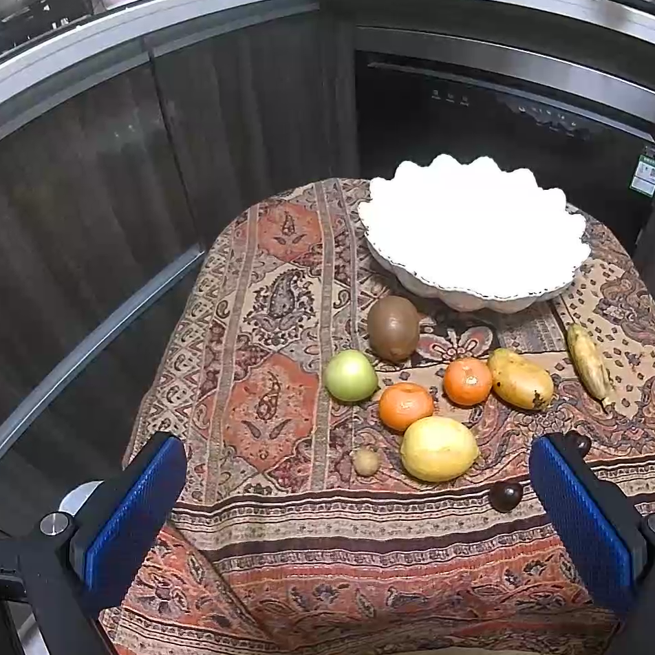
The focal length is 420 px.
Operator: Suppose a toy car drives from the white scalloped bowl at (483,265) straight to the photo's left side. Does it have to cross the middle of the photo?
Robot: yes
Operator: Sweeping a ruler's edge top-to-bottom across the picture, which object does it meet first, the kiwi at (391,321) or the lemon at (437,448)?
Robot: the kiwi
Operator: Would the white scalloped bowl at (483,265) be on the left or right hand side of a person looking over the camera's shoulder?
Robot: right
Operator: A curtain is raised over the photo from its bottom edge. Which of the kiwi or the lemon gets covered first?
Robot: the lemon
